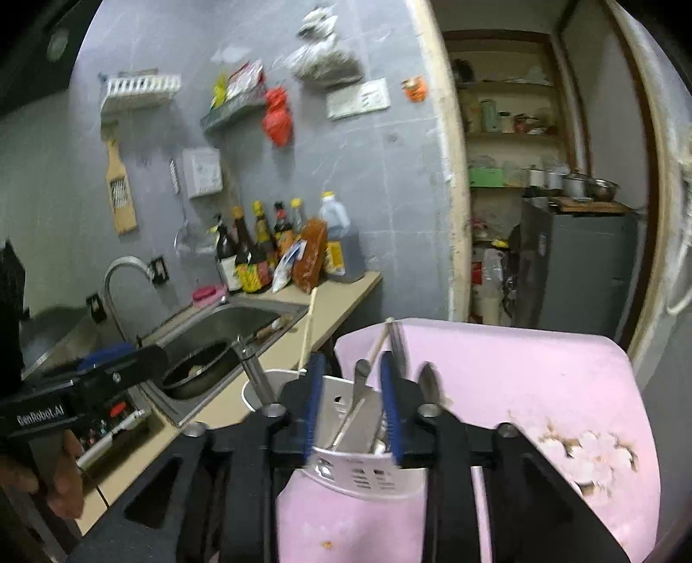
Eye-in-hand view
Judging by depth only, is the spot at [333, 395] nearer to the viewer than the spot at [425, 431]? Answer yes or no.
Answer: No
Which is farther away in this picture, the spot at [478, 195] or the spot at [393, 491]?
Answer: The spot at [478, 195]
How far from the spot at [478, 195] is the spot at [337, 344]?
Answer: 168.5 cm
Distance from the spot at [425, 431] to the spot at [547, 226]?
Answer: 111.3 cm
Tell me if the spot at [547, 226] is farther away than the spot at [416, 94]. Answer yes or no.
Answer: Yes
What is the distance between the camera and the spot at [337, 344]?
Answer: 54.6 cm
